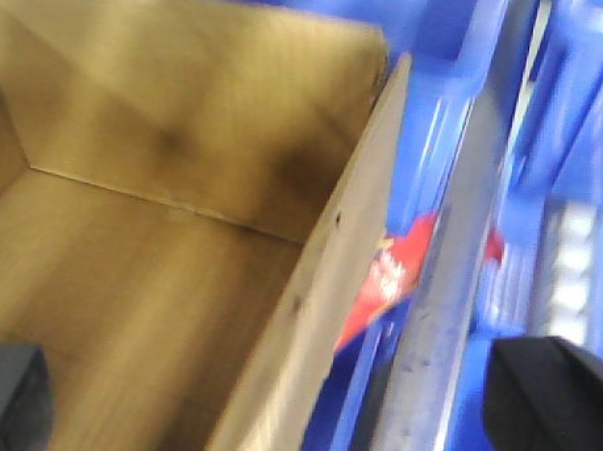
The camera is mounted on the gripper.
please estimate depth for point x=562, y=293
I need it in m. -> 0.454m
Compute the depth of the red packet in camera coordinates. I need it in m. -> 0.480m
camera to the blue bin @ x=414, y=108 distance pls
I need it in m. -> 0.412m
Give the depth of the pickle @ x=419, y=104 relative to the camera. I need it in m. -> I can't spot any pickle.
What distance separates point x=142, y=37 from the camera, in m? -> 0.405m
